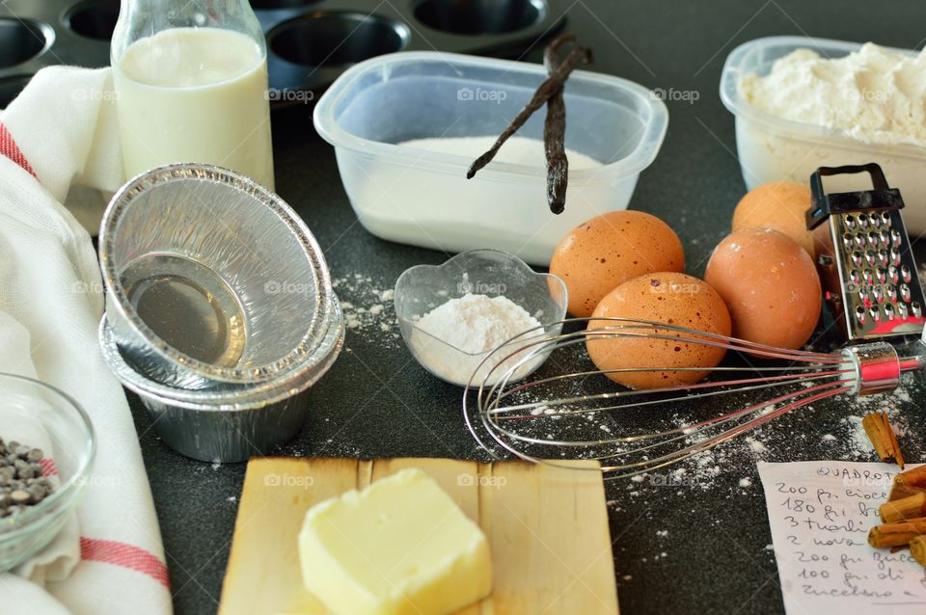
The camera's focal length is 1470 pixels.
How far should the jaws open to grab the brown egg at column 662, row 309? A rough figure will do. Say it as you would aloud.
four centimetres
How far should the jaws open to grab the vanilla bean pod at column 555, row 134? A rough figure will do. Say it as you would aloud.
one centimetre
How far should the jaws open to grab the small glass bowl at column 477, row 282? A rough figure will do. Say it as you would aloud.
seven centimetres
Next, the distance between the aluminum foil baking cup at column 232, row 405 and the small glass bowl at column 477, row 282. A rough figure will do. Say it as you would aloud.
fourteen centimetres
